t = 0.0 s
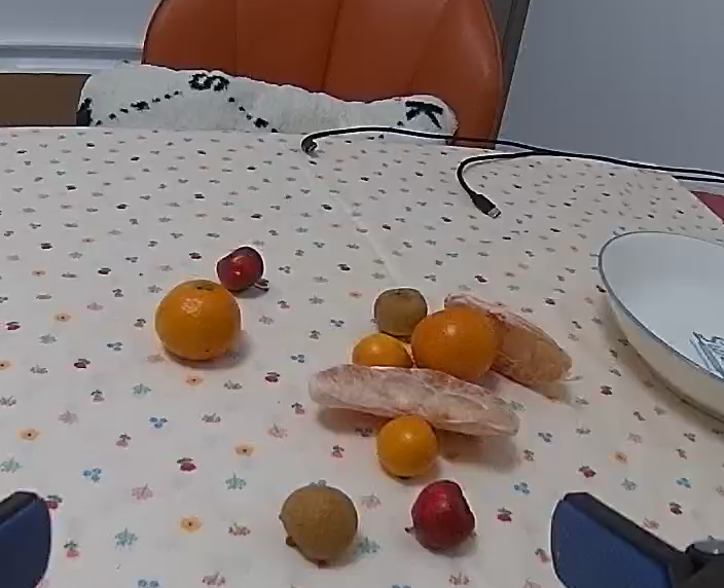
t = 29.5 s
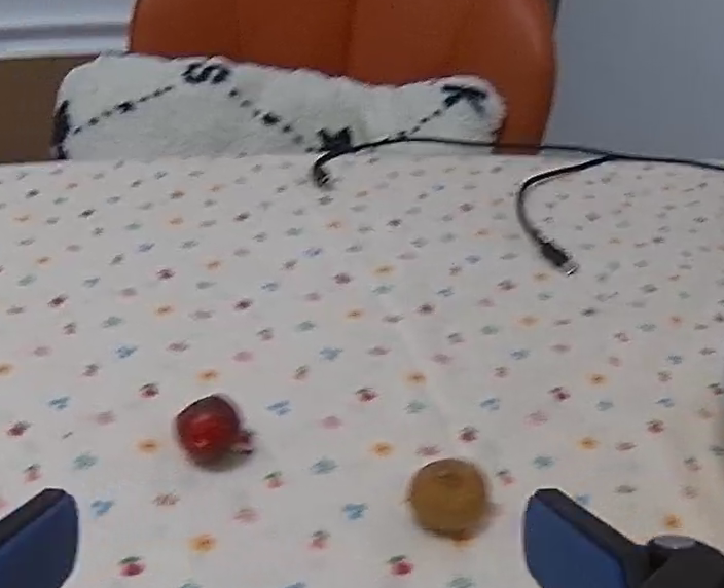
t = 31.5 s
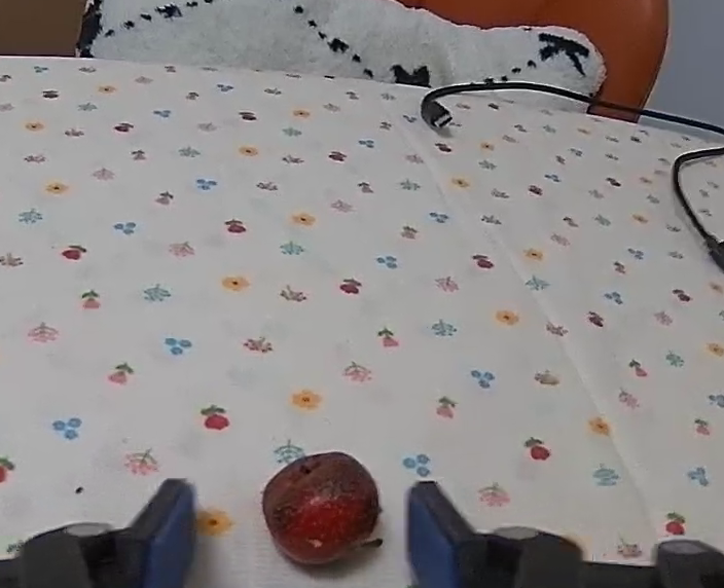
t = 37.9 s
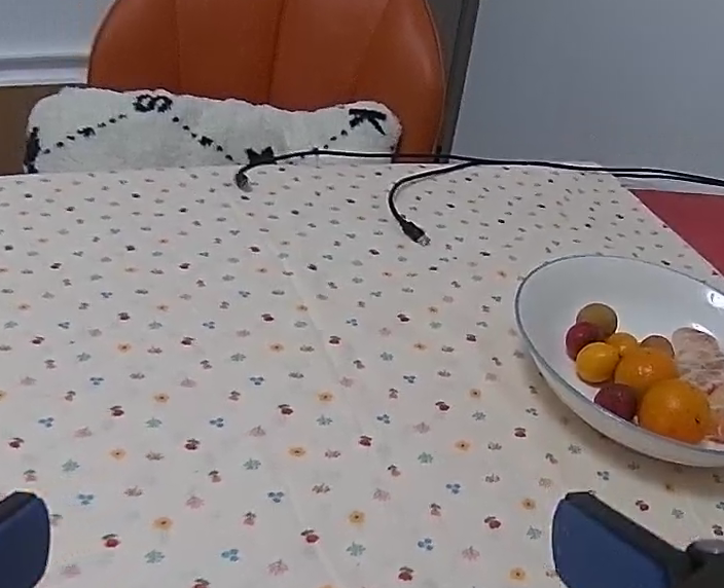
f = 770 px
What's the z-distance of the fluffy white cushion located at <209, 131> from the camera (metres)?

approximately 0.943 metres

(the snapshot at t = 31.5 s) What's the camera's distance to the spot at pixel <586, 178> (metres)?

approximately 0.360 metres

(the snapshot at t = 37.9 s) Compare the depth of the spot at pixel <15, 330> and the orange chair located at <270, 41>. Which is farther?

the orange chair located at <270, 41>

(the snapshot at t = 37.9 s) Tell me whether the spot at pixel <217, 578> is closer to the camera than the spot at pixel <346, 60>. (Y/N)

Y

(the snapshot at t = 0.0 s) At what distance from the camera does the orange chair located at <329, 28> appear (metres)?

approximately 1.038 metres

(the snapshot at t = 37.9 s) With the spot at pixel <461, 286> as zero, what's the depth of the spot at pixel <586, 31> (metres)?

approximately 0.998 metres

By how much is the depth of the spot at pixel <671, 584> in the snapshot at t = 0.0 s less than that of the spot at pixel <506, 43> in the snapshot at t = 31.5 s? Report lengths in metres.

0.577 metres

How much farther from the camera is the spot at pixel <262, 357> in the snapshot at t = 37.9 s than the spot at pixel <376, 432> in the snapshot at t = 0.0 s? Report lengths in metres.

0.109 metres

